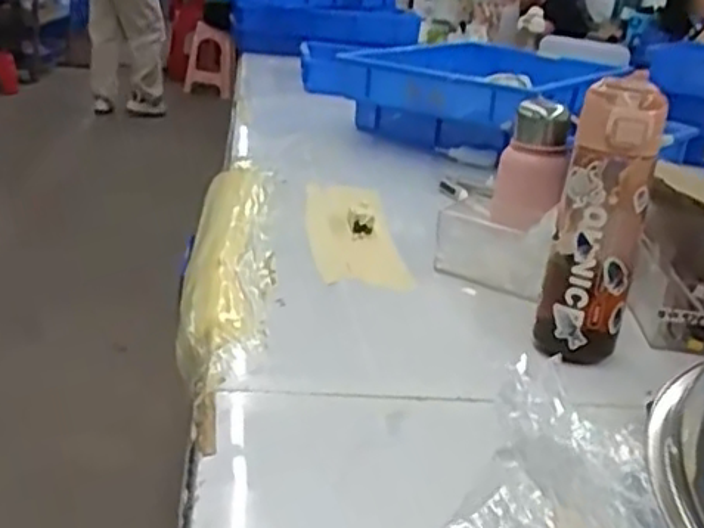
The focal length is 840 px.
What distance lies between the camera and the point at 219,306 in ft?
2.562

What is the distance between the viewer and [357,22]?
7.993 feet

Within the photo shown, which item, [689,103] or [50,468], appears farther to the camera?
[50,468]

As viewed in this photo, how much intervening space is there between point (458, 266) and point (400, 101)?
58.1 centimetres

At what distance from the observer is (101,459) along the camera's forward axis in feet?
6.322

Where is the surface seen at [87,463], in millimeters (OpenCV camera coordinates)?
(-601, 455, 1915)

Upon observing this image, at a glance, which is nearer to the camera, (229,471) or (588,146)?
(229,471)

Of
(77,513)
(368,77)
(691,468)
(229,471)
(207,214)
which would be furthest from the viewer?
(77,513)

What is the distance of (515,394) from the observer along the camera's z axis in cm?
58.0

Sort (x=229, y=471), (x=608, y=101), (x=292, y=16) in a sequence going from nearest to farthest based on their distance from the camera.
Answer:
(x=229, y=471) < (x=608, y=101) < (x=292, y=16)

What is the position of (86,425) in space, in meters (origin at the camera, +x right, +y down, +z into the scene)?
(-0.661, 0.402, 2.094)

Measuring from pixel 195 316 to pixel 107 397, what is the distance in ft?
4.769

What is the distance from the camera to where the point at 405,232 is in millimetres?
1248

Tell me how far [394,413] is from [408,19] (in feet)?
6.803

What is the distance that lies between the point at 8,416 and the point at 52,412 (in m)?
0.102

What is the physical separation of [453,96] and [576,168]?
0.689m

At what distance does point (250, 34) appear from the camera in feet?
8.292

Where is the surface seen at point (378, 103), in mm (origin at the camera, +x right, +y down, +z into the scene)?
(45, -274, 1445)

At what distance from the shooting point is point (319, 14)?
233.2 cm

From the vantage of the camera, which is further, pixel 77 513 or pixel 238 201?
pixel 77 513

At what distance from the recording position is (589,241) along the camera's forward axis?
2.355 ft

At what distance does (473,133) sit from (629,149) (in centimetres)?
74.3

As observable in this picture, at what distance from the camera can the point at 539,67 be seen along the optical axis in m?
1.717
